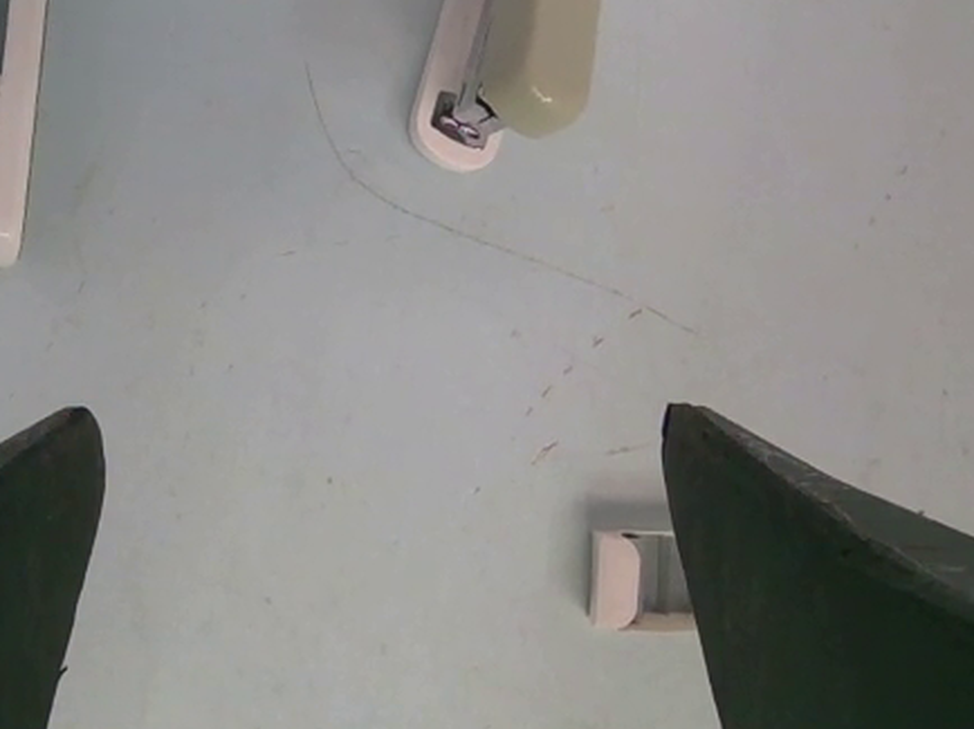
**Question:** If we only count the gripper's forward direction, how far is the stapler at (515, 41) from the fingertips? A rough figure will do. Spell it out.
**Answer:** One hundred forty-one millimetres

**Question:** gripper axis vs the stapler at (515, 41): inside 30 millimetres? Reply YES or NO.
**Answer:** NO

